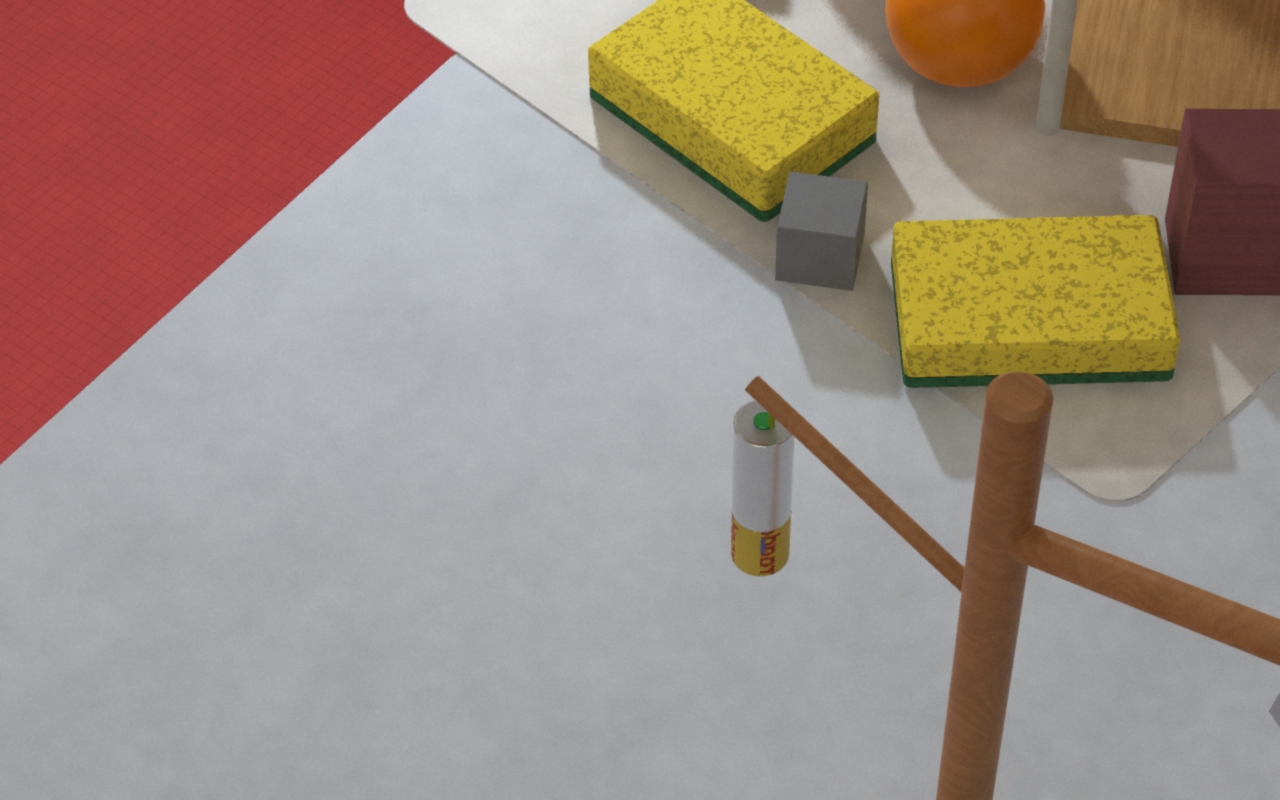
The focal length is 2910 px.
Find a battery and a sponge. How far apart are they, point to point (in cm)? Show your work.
Battery: pixel (760, 492), depth ≈ 86.8 cm
Sponge: pixel (1033, 300), depth ≈ 119.9 cm
Difference in the image plane ≈ 14.4 cm
Depth difference = 119.9 - 86.8 = 33.1 cm
Total distance = √(difference in the image plane² + depth difference²) = √(14.4² + 33.1²) = 36.1 cm
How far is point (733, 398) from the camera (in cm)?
120.3
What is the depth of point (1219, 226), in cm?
120.0
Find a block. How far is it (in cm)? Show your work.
Position in the image: (821, 231)
Edge pixels: (813, 285), (828, 177)
Size in pixels = √((828 - 813)² + (285 - 177)²) = 109 px
Real size ≈ 4.6 cm
Distance from the camera = focal length · real size / size in pixels = 2910 · 4.6 / 109 = 122.8 cm
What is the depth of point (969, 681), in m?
0.84
